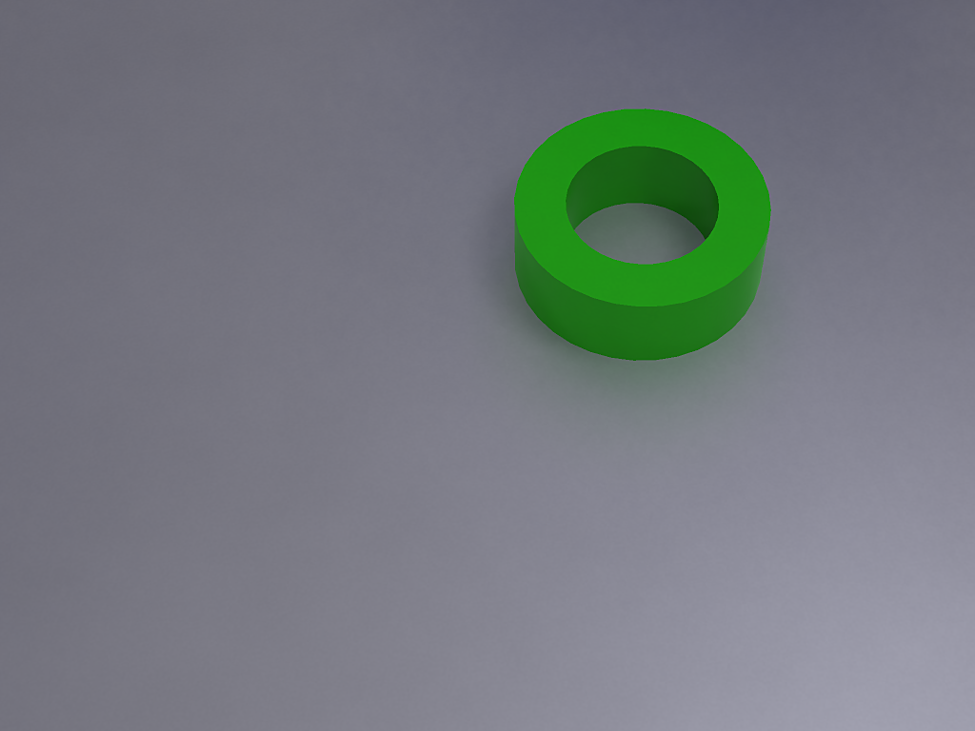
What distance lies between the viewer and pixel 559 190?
382mm

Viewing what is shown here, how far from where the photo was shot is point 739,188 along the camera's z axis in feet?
1.251

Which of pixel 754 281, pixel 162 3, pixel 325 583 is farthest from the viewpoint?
pixel 162 3

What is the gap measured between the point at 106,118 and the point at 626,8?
0.127m

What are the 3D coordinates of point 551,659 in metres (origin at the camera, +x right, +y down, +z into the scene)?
(0.012, 0.055, 0.342)

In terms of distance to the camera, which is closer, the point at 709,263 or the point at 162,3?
the point at 709,263

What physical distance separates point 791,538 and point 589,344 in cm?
5.9

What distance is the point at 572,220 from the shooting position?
0.396 meters

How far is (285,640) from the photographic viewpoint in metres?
0.345

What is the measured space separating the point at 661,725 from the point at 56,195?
18.2 cm

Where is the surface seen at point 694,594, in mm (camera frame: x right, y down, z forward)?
(40, 44, 349)

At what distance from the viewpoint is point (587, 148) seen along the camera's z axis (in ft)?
1.275

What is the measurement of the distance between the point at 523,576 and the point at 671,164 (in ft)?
0.323

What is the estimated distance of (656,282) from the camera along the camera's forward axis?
368mm

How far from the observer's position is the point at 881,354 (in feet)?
1.246

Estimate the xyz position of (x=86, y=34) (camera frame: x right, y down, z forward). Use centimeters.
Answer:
(-9.7, -8.0, 43.7)

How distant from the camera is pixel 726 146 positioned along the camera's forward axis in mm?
388

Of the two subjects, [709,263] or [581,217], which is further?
[581,217]

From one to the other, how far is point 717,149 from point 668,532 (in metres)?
0.086

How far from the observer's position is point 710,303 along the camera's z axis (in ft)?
1.211

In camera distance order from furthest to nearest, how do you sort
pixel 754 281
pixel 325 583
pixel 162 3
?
pixel 162 3 > pixel 754 281 > pixel 325 583
